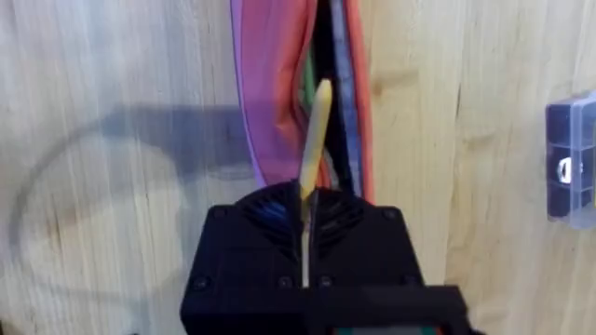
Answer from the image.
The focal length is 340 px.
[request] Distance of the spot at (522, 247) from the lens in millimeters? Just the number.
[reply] 378
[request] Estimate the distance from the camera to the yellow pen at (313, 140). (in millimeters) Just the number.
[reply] 187
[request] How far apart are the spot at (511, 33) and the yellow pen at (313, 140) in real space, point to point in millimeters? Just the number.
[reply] 255
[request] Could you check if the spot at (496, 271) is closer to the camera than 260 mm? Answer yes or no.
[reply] No.
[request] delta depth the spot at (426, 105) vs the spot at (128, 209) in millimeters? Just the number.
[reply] 52
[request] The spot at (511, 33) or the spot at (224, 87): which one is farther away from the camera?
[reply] spot at (511, 33)
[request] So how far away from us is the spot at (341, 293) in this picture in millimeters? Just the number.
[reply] 102
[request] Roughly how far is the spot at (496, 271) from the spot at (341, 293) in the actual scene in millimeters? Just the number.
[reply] 350
